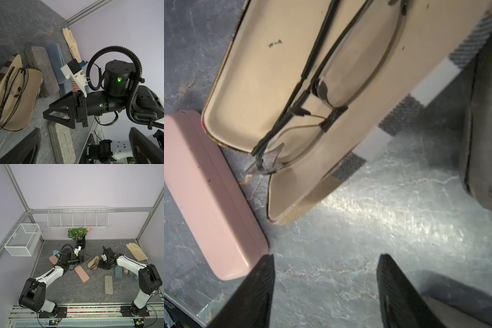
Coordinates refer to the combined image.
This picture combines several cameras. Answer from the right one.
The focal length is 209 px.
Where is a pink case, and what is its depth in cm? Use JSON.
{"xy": [205, 194], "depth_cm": 19.1}
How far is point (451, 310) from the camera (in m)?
0.14
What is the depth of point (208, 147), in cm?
20.3
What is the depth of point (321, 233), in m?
0.18
